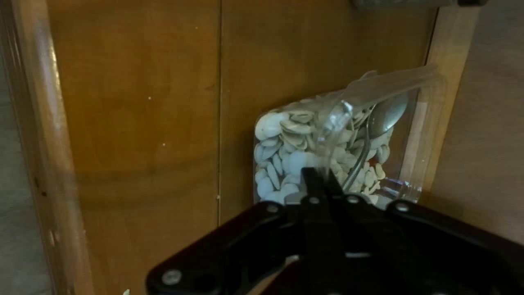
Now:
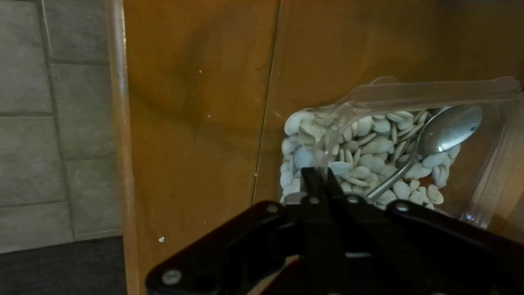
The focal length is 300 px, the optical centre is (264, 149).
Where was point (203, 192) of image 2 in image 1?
[167, 228]
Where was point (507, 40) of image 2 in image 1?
[404, 40]
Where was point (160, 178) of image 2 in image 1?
[117, 223]
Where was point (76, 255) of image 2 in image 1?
out of view
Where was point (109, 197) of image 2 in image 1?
[17, 261]
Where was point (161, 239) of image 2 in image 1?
[126, 292]
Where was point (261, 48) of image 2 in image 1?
[209, 67]
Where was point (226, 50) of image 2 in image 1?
[173, 72]
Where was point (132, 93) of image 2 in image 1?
[73, 133]
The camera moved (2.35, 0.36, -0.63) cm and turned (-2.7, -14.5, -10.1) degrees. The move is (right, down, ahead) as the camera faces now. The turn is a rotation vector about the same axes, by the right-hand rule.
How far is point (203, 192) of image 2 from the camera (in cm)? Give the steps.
Match in image 1: (167, 228)
Lens distortion: small
Without the rotation = (167, 228) rotated by (2.7, 14.5, 10.1) degrees = (236, 199)
Shift in x = 236 - 203 = 33 px
Pixels from centre = 236 - 264 = -28 px
Depth = (focal length * move right - pixels from centre * move ahead) / shift = (300 * 2.35 - (-28) * (-0.63)) / 33 = (705 - 17.64) / 33 = 687.36 / 33 = 20.8 cm
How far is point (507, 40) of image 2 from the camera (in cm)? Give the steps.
Match in image 1: (404, 40)
Lens distortion: small
Without the rotation = (404, 40) rotated by (2.7, 14.5, 10.1) degrees = (539, 41)
Shift in x = 539 - 507 = 32 px
Pixels from centre = 539 - 264 = 275 px
Depth = (focal length * move right - pixels from centre * move ahead) / shift = (300 * 2.35 - 275 * (-0.63)) / 32 = (705 - (-173.25)) / 32 = 878.25 / 32 = 27.4 cm
